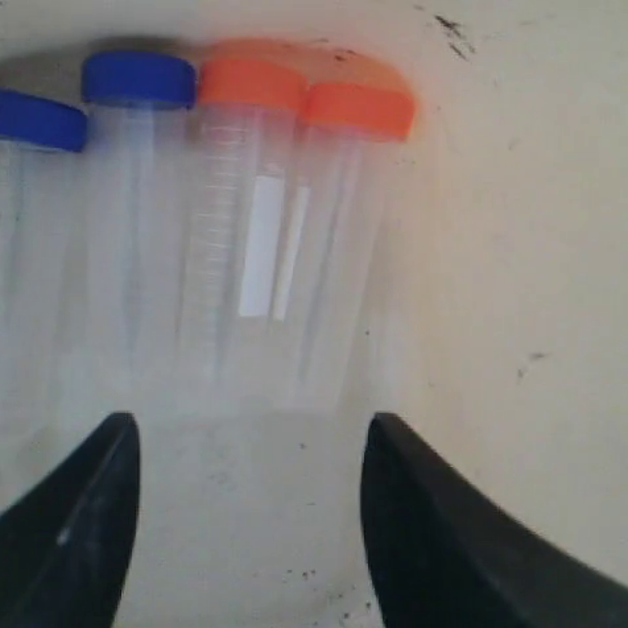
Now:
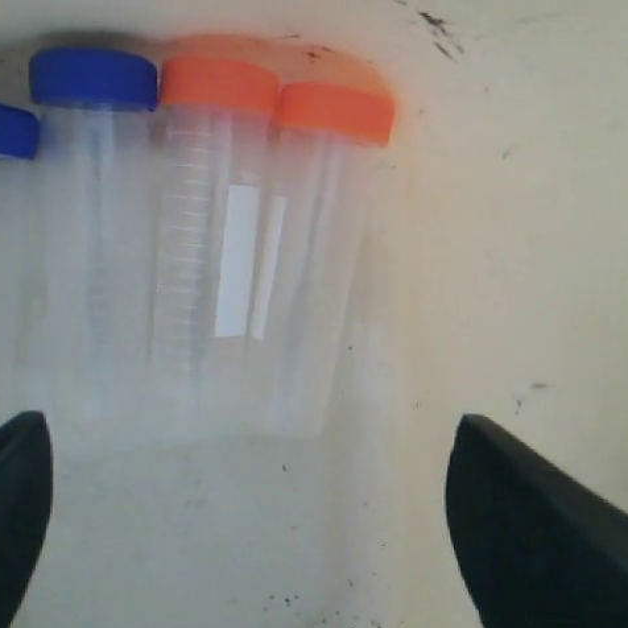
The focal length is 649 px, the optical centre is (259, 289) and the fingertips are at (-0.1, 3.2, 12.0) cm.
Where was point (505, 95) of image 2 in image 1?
[514, 91]
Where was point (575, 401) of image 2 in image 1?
[570, 370]
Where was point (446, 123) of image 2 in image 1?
[461, 118]
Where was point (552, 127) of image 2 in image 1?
[554, 119]
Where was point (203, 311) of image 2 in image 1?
[228, 293]
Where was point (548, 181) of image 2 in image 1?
[550, 169]
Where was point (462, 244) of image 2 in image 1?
[472, 231]
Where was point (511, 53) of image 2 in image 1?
[517, 51]
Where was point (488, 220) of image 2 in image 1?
[497, 209]
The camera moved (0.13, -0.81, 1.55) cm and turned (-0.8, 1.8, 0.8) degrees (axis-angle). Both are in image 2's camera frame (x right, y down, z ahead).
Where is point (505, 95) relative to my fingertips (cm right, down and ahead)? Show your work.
Match in image 1: (514, 91)
Lens distortion: small, but the parallax is too slight for a reliable depth
Depth ≈ 14.2 cm
Right of the camera = (x − centre x) × depth / focal length = (505 − 259) × 14.2 / 649 = 5.4 cm
Down from the camera = (y − centre y) × depth / focal length = (95 − 289) × 14.2 / 649 = -4.2 cm
From the fingertips = (right, down, depth) − fingertips = (5.4, -4.2, 14.2) − (-0.1, 3.2, 12.0) = (5.5, -7.4, 2.2) cm
Between the fingers? no
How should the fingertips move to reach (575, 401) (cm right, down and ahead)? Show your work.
Match in image 1: (570, 370)
Lens distortion: small
With the camera's turn undone = (570, 370) rotated by (0.8, -1.8, -0.8) degrees = (546, 356)
Shift in y = 356 − 401 = -45 px
Pixels from centre = 356 − 289 = 67 px
Depth = (focal length × move down − pixels from centre × move ahead) / shift = (649 × (-0.81) − 67 × 1.55) / (-45) = (-525.69 − 103.85) / (-45) = -629.54 / (-45) = 14.0 cm
Right of the camera = (x − centre x) × depth / focal length = (575 − 259) × 14.0 / 649 = 6.8 cm
Down from the camera = (y − centre y) × depth / focal length = (401 − 289) × 14.0 / 649 = 2.4 cm
From the fingertips = (right, down, depth) − fingertips = (6.8, 2.4, 14.0) − (-0.1, 3.2, 12.0) = (6.9, -0.8, 2.0) cm
Between the fingers? no
